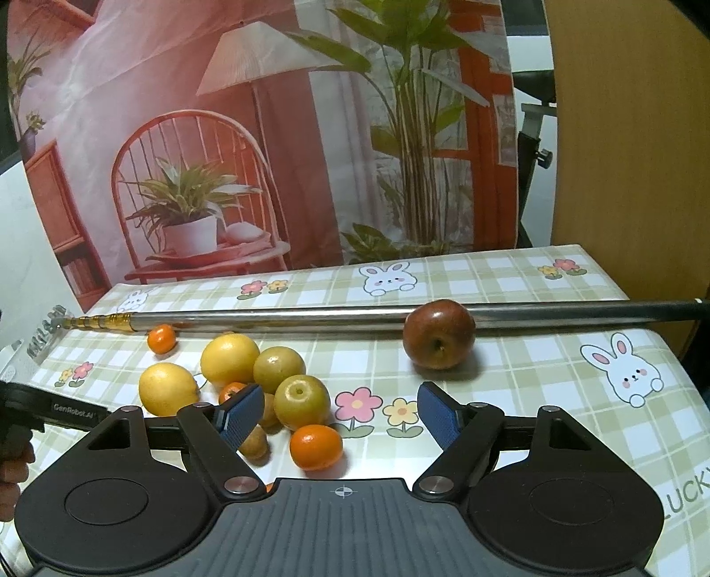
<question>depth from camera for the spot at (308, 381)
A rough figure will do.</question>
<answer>Depth: 27 centimetres.</answer>
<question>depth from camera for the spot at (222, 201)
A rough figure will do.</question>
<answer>Depth: 67 centimetres.</answer>
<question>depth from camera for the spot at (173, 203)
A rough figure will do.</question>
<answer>Depth: 67 centimetres.</answer>
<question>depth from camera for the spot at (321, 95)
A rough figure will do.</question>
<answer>Depth: 54 centimetres.</answer>
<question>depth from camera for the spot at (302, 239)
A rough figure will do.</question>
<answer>Depth: 72 centimetres.</answer>
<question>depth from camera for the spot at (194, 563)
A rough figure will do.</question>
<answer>Depth: 4 centimetres.</answer>
